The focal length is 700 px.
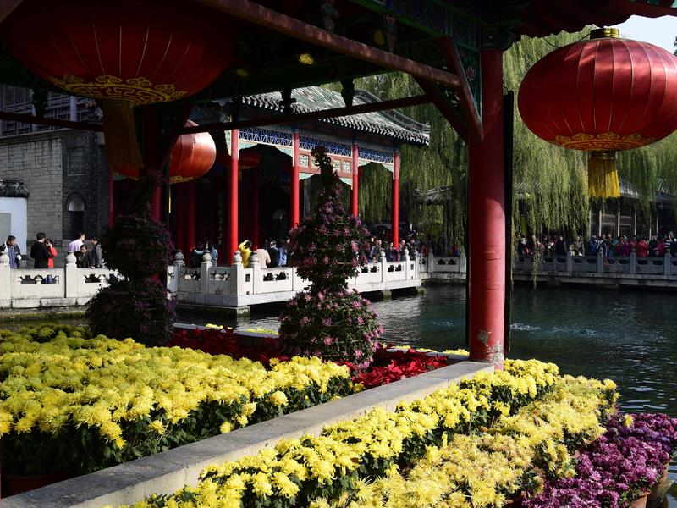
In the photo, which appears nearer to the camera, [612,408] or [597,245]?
[612,408]

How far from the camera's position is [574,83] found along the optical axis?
4.23 meters

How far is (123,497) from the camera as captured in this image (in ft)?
8.22

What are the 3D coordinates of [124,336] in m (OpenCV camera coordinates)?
(-1.56, 0.60, 5.11)

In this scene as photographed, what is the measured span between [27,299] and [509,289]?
1046 centimetres

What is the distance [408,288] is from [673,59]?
1538cm

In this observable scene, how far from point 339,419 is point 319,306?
1231 millimetres

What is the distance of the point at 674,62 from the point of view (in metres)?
4.23

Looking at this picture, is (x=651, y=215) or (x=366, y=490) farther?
(x=651, y=215)

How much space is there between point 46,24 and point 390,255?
17.3 meters

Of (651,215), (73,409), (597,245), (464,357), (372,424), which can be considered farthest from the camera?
(651,215)

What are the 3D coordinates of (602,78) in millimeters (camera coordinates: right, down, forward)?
(1591, -1057, 4150)

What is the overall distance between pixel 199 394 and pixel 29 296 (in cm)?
1091

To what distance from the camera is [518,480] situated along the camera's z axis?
143 inches

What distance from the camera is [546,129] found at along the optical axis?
4.57m

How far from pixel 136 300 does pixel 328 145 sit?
42.4 feet

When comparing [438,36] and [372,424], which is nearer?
[372,424]

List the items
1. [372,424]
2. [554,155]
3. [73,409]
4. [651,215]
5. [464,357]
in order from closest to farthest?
[73,409] → [372,424] → [464,357] → [554,155] → [651,215]

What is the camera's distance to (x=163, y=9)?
3.36 metres

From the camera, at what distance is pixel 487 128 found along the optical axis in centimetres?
497

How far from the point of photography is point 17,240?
64.8ft

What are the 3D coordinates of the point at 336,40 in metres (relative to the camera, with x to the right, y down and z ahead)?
(-0.01, -1.05, 3.42)

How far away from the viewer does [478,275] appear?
505cm
